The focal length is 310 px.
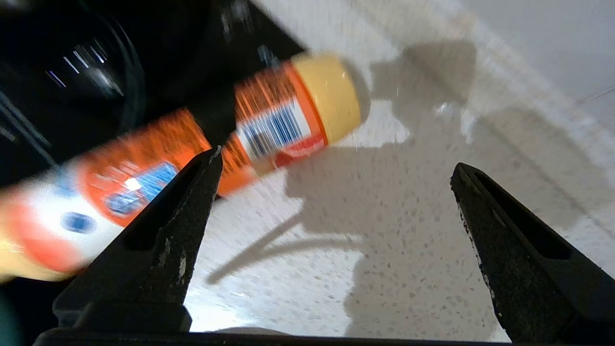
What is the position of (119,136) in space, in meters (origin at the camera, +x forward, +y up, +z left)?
(0.215, 0.028, 0.130)

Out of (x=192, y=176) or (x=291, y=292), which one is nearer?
(x=192, y=176)

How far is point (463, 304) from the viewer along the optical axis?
8.46 inches

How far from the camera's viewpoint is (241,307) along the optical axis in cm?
20.6

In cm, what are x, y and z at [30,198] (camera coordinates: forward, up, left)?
(15.5, -1.1, 13.9)

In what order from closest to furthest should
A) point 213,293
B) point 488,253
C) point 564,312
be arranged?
point 564,312 < point 488,253 < point 213,293

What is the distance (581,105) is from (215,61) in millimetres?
247

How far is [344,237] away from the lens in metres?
0.217

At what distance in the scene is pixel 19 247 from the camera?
0.499 feet

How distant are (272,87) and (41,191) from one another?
12.9 cm

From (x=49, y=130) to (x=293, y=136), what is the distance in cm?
17.5

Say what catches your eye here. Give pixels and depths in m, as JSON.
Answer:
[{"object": "yellow cap", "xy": [332, 95], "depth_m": 0.170}]

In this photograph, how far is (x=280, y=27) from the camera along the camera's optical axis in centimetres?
23.2

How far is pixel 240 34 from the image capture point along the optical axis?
228 mm

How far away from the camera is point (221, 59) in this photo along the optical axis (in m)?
0.224

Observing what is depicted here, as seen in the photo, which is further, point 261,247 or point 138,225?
point 261,247

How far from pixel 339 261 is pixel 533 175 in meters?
0.157

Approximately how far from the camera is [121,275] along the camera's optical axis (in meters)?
0.067
